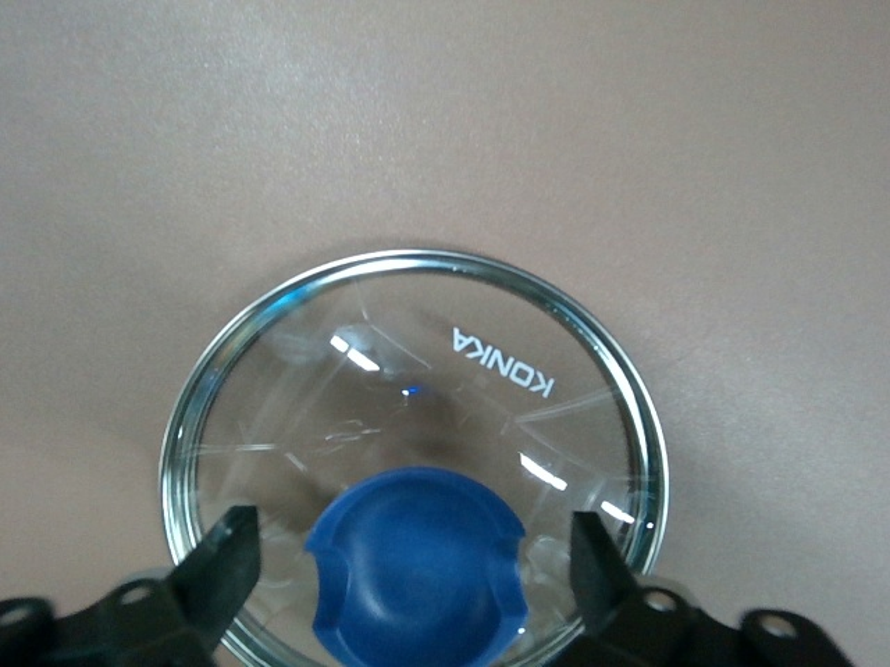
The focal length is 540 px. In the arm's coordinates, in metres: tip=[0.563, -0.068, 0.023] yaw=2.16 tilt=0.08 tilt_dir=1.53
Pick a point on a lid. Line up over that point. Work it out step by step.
Lid: at (391, 360)
Going straight down, the gripper lands at: (415, 543)
Offset right in the picture ≈ -0.007 m
Offset up in the picture ≈ 0.053 m
Picture right, in the arm's axes = (cos(yaw), sin(yaw)) = (cos(2.16), sin(2.16)) = (-0.556, 0.831)
Picture up, in the arm's axes = (-sin(yaw), cos(yaw)) = (-0.831, -0.556)
Move = offset right × picture right + offset up × picture up = -0.007 × (-0.556, 0.831) + 0.053 × (-0.831, -0.556) = (-0.040, -0.035) m
New position = tip + move = (0.563, -0.068) + (-0.040, -0.035) = (0.523, -0.103) m
Distance to move = √((-0.040)² + (-0.035)²) = 0.053 m
Lined up already (within 0.02 m)? 0.053 ≥ 0.02, so no
